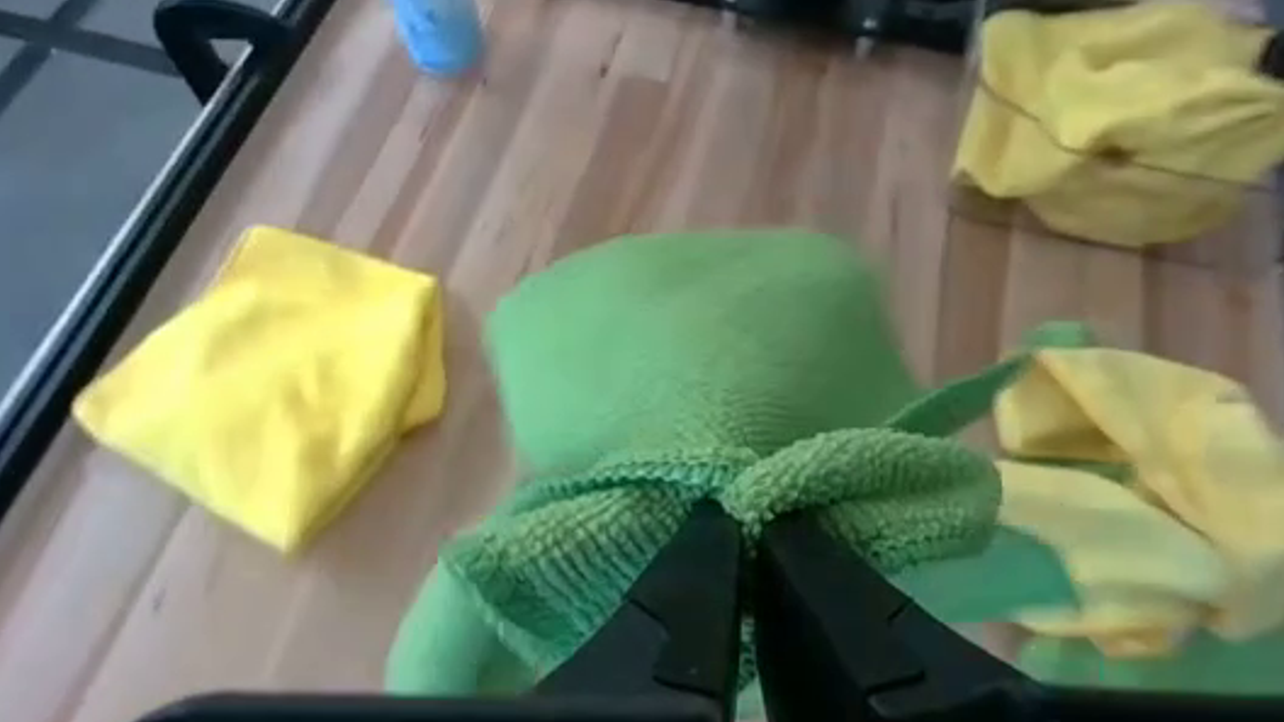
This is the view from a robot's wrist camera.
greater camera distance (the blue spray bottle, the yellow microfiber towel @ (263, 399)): the blue spray bottle
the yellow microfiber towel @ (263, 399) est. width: 18.0 centimeters
